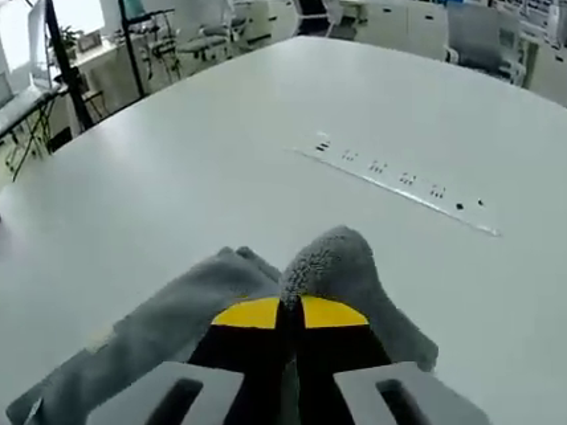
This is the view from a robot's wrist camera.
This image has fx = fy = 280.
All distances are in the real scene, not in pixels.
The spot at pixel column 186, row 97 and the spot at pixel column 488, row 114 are 25.5 in apart.
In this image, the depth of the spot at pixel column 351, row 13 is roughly 87.3 in.
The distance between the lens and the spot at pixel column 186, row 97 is 22.1 in.
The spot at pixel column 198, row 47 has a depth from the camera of 94.0 in.
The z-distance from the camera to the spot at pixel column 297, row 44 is 31.5 in.
